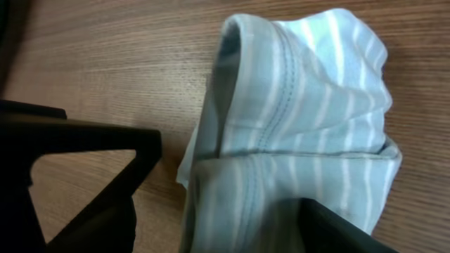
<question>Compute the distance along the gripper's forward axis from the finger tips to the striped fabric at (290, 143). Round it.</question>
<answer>1 cm</answer>
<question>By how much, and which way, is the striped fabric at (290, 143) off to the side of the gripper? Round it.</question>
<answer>right by 3 cm</answer>
